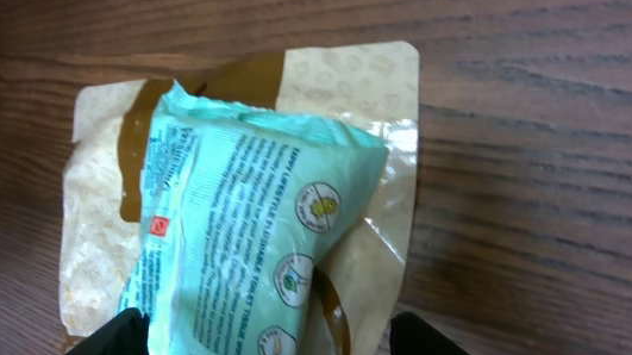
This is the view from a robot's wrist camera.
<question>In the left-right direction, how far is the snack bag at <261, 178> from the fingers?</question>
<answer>5 mm to the left, more or less.</answer>
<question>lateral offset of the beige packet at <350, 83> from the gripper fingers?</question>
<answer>Close to 23 mm to the right.</answer>
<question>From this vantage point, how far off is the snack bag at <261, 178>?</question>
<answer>Looks like 100 mm.</answer>
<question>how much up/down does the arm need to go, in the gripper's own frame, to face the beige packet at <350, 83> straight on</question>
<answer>Jog 50 mm up.</answer>
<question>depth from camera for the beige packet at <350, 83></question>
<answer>I'd estimate 124 mm.</answer>
